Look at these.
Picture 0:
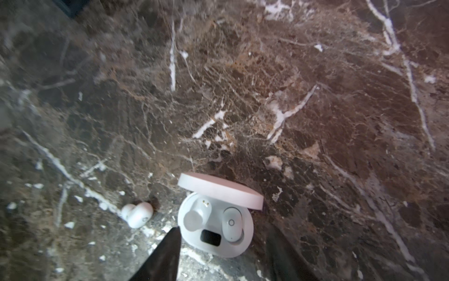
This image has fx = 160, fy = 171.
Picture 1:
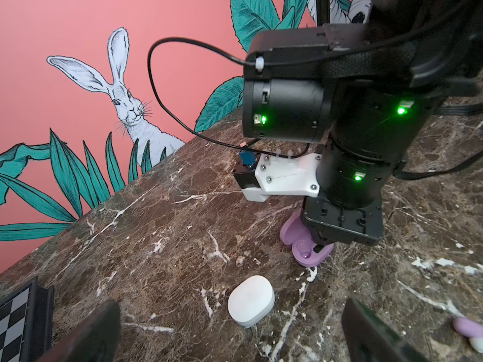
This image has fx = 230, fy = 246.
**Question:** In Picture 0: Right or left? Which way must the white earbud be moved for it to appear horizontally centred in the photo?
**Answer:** right

